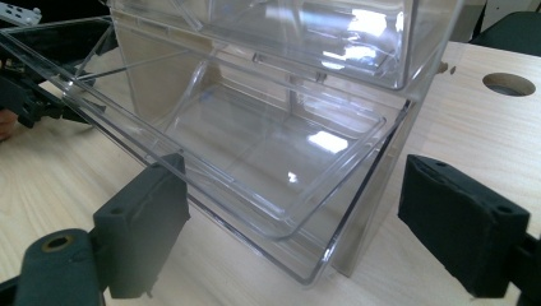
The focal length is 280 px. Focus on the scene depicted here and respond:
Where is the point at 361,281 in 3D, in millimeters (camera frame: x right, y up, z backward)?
(63, -88, -189)

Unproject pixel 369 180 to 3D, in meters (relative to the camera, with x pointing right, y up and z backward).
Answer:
(0.037, -0.010, -0.102)

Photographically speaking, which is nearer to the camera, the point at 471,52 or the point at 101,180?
the point at 101,180

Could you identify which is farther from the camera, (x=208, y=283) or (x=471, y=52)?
(x=471, y=52)

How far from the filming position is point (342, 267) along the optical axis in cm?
19.1

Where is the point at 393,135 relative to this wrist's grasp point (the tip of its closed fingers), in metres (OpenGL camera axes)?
(0.047, 0.014, -0.012)

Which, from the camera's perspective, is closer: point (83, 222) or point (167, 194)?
point (167, 194)

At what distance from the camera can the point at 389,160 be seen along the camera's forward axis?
0.134 meters

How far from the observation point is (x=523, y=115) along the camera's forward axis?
0.285 m

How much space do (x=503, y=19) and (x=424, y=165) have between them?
50.18 inches

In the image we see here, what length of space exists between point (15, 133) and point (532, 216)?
54.5 cm

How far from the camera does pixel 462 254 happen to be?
7.3 centimetres

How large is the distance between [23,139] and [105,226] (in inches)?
15.03

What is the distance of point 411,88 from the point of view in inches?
4.59

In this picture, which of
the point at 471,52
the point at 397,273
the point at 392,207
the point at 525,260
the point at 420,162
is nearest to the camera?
the point at 525,260

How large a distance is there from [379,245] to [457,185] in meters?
0.146

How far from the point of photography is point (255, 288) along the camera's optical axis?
192 mm

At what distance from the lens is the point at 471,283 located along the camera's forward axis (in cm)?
7.0

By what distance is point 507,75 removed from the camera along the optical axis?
0.341 meters

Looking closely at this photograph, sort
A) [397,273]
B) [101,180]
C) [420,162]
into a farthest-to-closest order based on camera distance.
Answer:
[101,180]
[397,273]
[420,162]

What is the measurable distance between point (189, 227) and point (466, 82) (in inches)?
13.97

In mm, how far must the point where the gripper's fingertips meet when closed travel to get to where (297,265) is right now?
112

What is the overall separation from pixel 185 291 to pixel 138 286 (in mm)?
143

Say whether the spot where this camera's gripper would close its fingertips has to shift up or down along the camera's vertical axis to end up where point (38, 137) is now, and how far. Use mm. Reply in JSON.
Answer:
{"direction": "up", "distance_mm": 26}

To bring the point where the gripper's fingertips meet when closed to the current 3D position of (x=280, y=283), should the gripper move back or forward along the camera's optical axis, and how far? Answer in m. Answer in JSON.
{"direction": "forward", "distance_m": 0.081}

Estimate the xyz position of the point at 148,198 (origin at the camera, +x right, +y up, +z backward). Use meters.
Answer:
(-0.032, -0.012, -0.073)

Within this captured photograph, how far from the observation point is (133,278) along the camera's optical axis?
6.9cm
